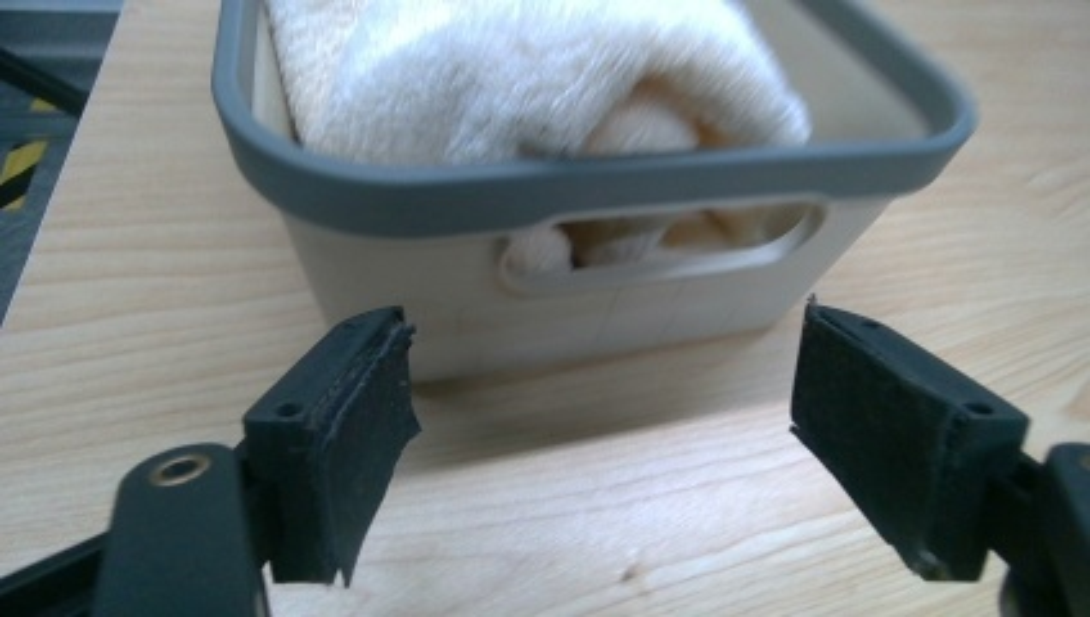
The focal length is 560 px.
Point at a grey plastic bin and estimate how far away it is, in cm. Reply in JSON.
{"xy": [399, 230], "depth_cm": 11.0}
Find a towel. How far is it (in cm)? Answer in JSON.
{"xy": [433, 83], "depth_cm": 11.7}
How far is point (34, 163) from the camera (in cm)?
99.3
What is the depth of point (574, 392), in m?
0.186
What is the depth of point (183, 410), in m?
0.163
